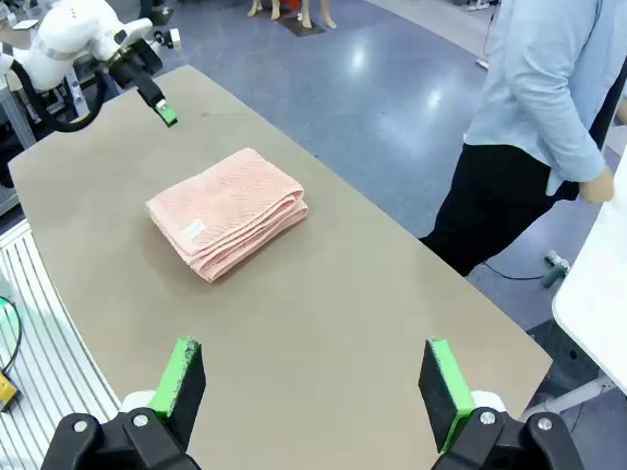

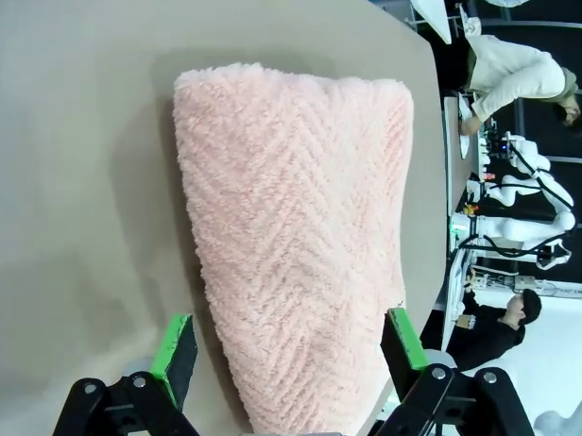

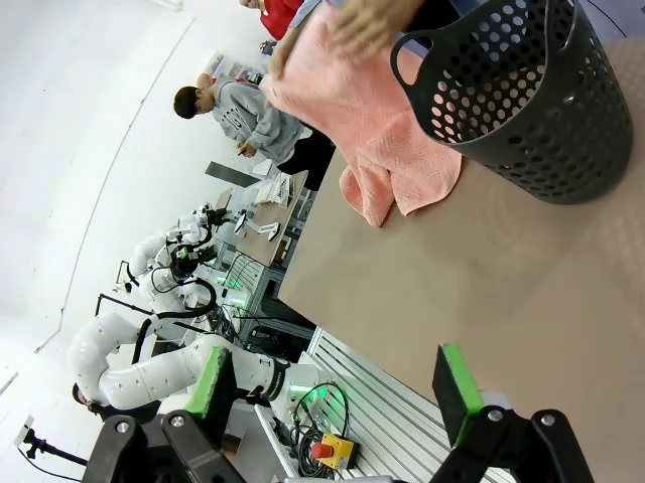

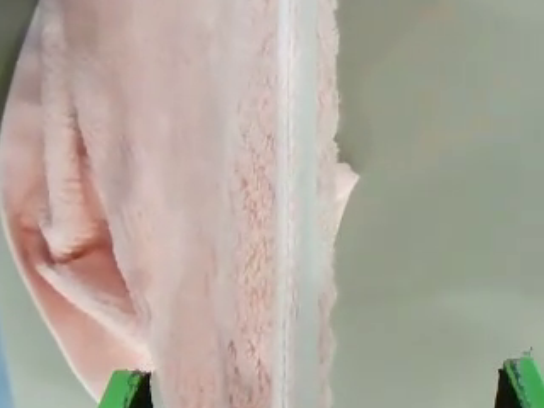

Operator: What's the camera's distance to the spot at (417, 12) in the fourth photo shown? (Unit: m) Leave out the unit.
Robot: 0.45
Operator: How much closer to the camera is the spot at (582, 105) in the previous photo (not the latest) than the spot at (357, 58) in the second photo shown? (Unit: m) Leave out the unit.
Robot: 0.07
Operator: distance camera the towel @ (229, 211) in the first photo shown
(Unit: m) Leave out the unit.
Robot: 0.68
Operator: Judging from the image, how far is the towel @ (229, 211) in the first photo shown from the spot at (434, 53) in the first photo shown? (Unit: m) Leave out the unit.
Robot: 2.95
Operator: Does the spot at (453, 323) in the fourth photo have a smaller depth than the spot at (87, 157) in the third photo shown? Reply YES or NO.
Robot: YES
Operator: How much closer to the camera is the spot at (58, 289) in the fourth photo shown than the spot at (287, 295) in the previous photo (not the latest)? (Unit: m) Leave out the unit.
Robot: 0.64
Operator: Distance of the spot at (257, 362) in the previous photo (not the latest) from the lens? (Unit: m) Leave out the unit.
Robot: 0.97
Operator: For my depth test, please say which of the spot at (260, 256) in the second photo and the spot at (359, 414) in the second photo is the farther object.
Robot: spot at (359, 414) in the second photo
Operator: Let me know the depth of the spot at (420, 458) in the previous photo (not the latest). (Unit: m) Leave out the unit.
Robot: 0.61
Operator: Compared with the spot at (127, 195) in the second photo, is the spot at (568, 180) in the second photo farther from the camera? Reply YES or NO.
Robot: YES
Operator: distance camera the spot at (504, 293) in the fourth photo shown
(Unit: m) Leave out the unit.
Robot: 0.48
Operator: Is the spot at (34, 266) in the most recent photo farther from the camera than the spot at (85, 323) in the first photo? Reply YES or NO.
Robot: NO
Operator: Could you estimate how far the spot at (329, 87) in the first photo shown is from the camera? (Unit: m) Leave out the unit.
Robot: 2.51
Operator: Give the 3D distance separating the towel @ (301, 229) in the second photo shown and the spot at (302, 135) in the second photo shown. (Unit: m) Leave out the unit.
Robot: 0.04
